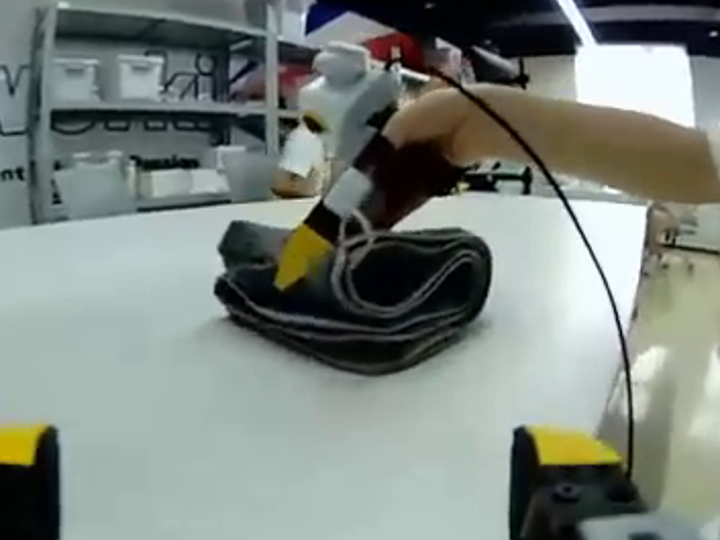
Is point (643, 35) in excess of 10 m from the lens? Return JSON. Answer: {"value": false}
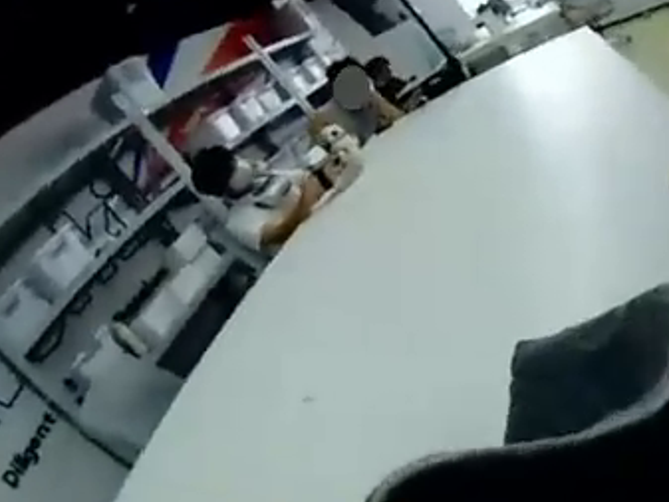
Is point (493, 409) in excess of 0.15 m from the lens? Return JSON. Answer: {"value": true}
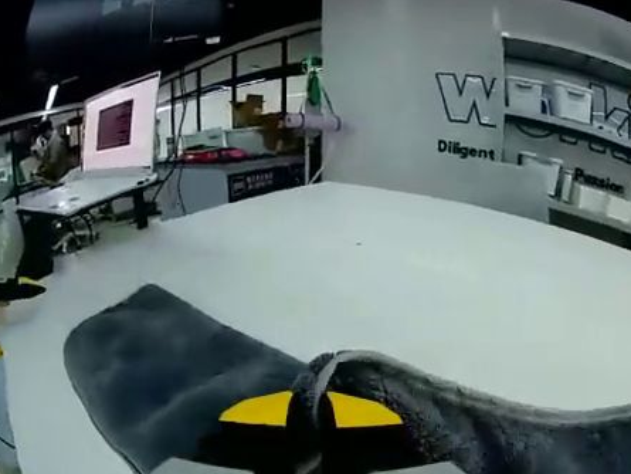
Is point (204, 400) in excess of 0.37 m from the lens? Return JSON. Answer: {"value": false}
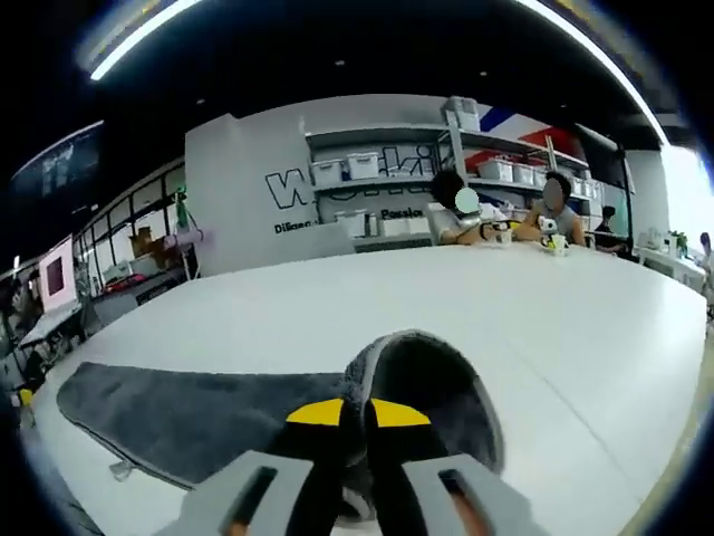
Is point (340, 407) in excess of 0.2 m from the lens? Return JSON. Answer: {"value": false}
